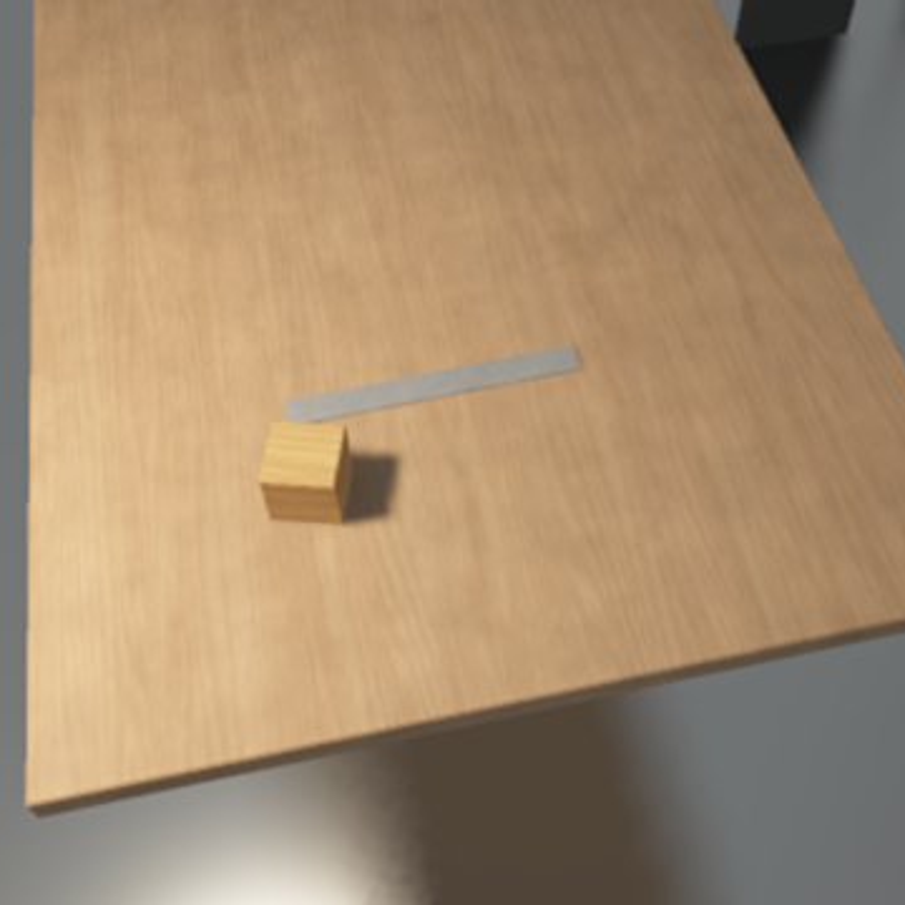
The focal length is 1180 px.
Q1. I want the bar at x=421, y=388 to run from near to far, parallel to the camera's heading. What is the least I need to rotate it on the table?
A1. 81°

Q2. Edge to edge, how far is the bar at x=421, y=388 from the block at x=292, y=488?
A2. 35 mm

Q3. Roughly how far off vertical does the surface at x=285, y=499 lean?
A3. 0°

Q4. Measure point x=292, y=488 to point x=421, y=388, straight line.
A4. 173 mm

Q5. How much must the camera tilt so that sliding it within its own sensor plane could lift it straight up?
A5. 55°

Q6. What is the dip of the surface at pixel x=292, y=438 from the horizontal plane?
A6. 0°

